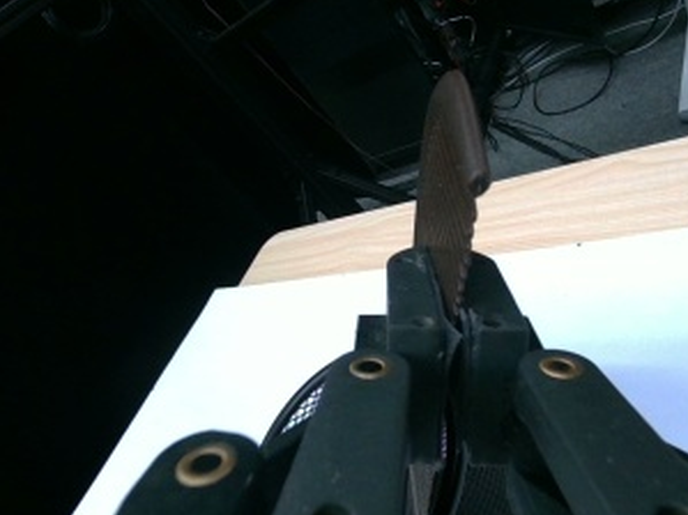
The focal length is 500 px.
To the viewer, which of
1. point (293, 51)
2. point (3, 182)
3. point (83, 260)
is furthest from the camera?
point (293, 51)

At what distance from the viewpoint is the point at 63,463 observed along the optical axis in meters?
1.082

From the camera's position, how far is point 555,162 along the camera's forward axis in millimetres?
1320

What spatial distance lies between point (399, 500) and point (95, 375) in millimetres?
1247

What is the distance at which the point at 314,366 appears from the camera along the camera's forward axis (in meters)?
0.368

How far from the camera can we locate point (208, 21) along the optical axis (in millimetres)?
1271

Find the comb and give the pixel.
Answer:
(454, 171)

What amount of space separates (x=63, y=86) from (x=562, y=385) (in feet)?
4.331

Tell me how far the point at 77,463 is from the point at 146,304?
1.189 feet

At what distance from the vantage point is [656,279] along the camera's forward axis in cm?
23.3

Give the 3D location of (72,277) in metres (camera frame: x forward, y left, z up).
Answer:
(1.132, 0.579, -0.042)

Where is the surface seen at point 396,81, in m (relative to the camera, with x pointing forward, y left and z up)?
(1.461, -0.159, 0.517)

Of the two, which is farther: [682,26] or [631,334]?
[682,26]

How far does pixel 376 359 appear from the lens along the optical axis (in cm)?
7.4

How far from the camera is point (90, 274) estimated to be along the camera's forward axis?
3.810 ft

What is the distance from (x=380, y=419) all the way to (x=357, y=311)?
1.041 ft

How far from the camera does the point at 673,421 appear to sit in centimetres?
19.1

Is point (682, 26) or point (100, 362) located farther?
point (682, 26)
